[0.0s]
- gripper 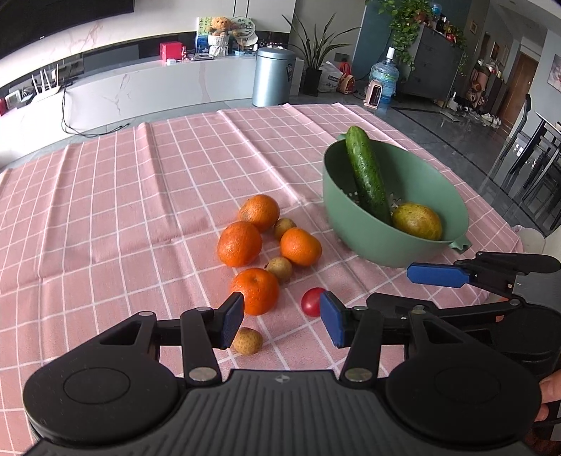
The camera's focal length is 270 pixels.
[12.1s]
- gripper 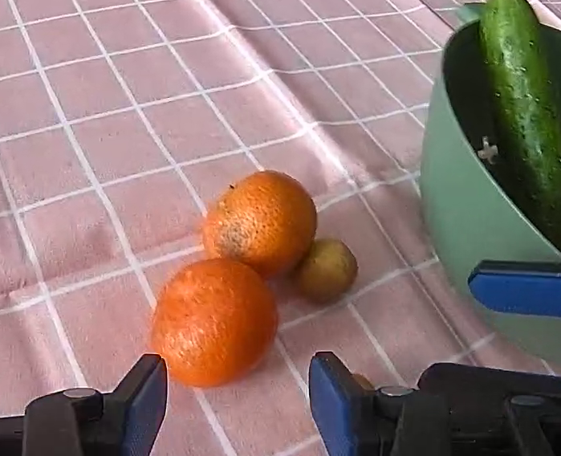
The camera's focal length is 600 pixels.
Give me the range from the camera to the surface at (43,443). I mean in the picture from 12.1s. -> 8.4 cm
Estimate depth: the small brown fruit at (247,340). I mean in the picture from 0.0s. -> 19.5 cm
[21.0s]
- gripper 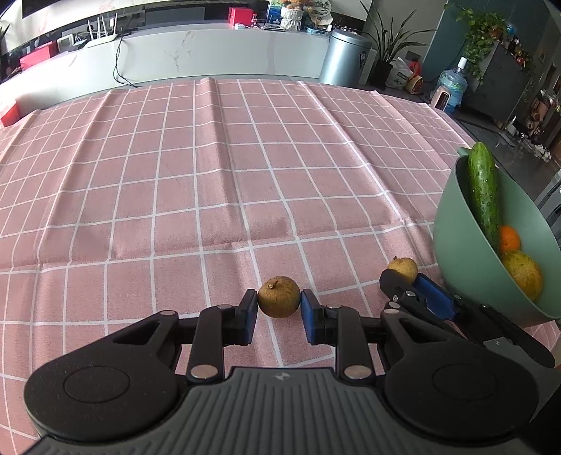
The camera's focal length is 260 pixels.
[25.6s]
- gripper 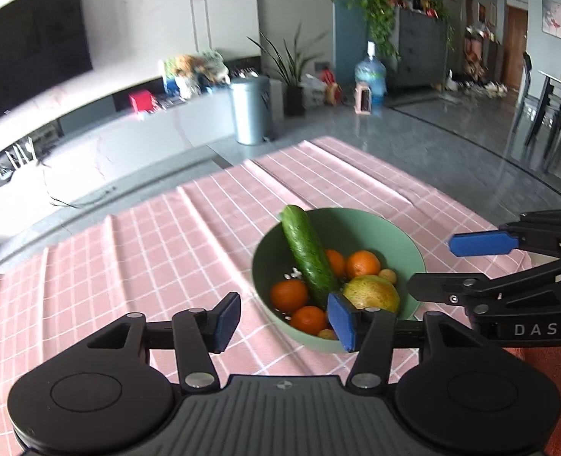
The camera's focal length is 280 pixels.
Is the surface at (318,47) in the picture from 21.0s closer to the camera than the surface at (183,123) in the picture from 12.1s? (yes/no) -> no
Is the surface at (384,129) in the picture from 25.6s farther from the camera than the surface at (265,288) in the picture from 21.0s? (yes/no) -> yes
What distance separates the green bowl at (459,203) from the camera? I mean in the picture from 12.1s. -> 22.7 cm
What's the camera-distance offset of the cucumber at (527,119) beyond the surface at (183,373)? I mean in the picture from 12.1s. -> 6.8 cm
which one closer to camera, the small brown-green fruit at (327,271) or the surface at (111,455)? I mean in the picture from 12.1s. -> the surface at (111,455)
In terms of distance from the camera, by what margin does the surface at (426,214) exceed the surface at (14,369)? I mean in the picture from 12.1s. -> 6.1 cm
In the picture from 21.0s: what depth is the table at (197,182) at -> 23.3 cm
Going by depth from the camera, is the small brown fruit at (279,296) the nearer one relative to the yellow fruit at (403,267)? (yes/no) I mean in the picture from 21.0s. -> yes
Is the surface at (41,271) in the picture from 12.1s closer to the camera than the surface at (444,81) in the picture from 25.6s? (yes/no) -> yes
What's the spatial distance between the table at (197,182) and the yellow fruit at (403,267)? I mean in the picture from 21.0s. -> 19.5 cm
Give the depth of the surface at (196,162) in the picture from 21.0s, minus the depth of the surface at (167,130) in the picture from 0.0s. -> -20.9 cm
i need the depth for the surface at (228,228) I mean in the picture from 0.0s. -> 25.6 cm
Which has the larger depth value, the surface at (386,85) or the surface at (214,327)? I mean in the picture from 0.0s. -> the surface at (386,85)
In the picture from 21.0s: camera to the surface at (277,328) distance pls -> 16.8 cm
